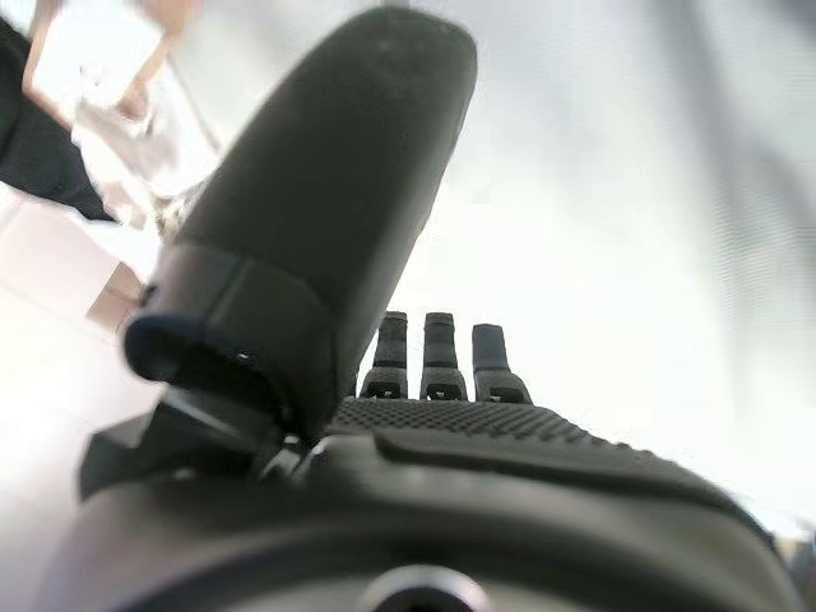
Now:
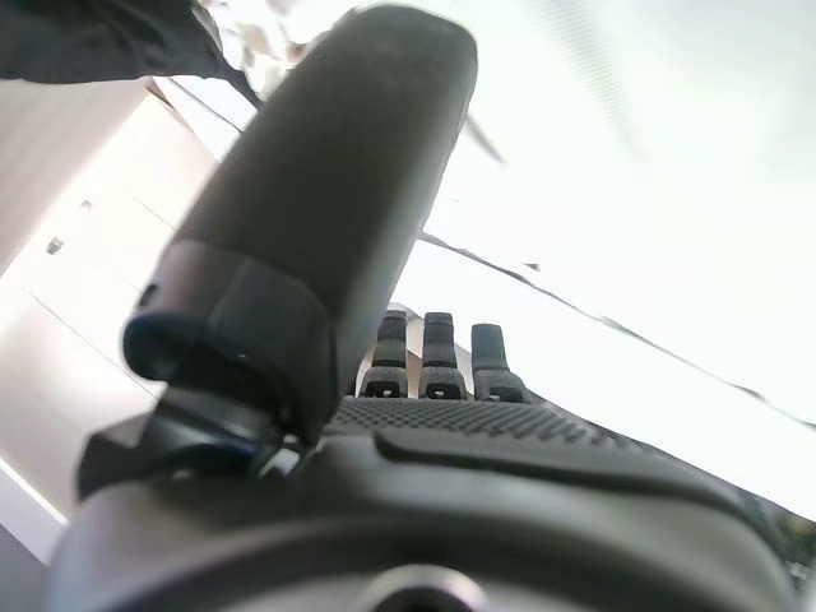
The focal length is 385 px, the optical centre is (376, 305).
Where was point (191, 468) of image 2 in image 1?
on the gripper
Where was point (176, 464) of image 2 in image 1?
on the gripper
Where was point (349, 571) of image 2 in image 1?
on the gripper
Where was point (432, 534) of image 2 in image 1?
on the gripper
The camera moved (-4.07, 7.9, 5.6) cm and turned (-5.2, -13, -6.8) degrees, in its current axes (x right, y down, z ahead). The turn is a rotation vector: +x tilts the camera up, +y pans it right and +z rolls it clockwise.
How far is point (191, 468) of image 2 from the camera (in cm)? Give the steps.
Match in image 1: it moves with the camera, so can't triangulate
Depth by eye: about 5.5 cm
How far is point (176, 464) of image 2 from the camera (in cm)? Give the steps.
Match in image 1: it moves with the camera, so can't triangulate
Depth by eye: about 5.5 cm
